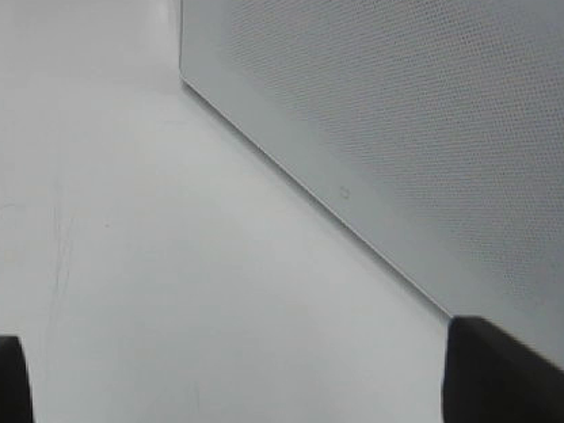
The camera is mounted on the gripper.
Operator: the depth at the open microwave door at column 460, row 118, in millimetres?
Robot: 339 millimetres
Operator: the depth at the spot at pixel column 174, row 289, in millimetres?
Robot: 417 millimetres
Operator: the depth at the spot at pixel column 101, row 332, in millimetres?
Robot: 391 millimetres
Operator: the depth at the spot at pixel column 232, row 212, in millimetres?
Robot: 464 millimetres
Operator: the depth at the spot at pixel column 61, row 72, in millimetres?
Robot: 538 millimetres
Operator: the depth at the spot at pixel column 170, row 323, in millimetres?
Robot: 401 millimetres
